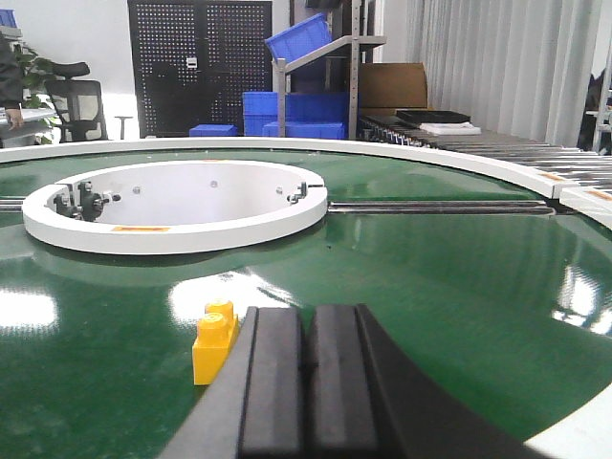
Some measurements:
Depth of point (384, 325) from the viewer? Maybe 51.2 centimetres.
Which sits in front relative to the camera, point (513, 35) or point (464, 317)? It's point (464, 317).
Range to point (162, 295)? Close to 58.0 centimetres.
Camera distance of point (318, 134)? Around 267.8 centimetres.
